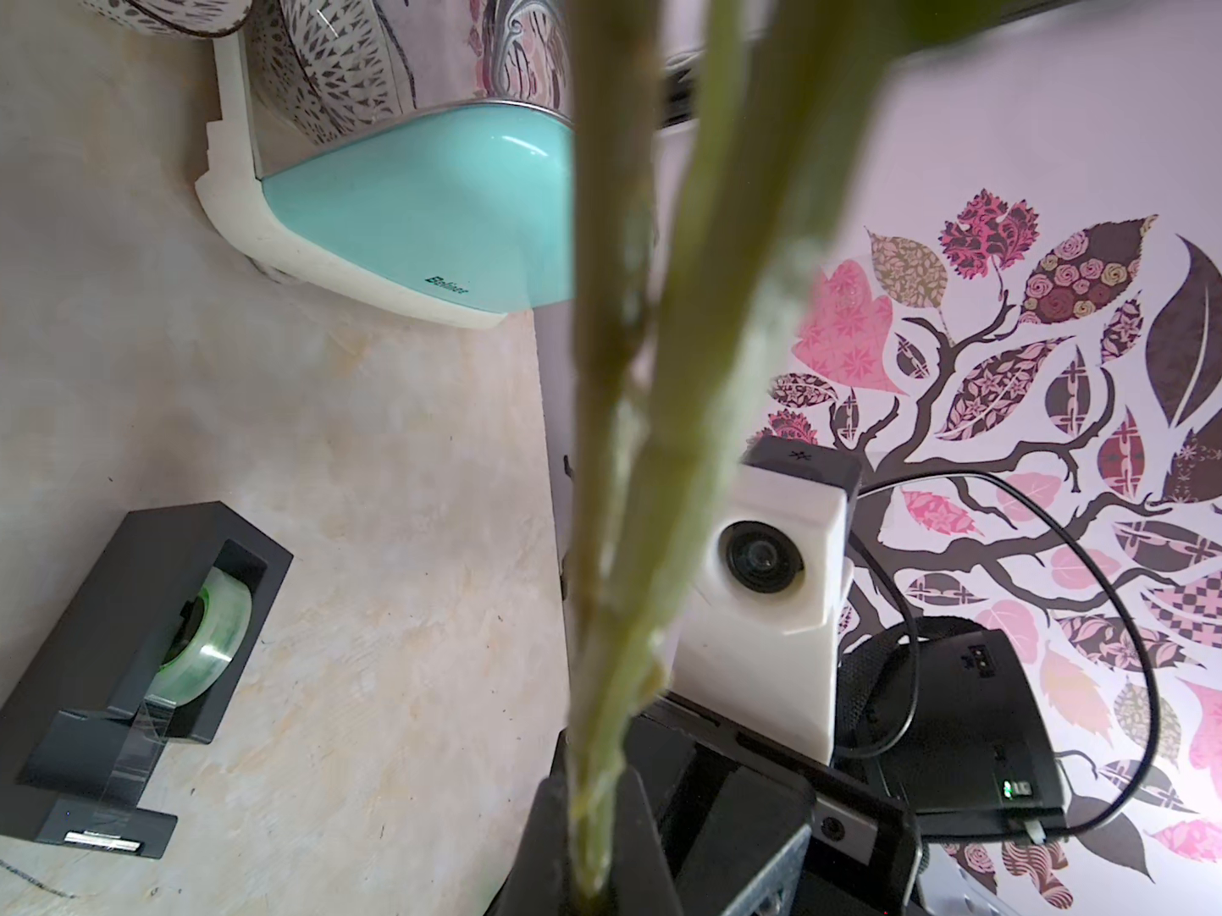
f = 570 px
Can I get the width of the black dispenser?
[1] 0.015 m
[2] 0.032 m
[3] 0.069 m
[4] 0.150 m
3
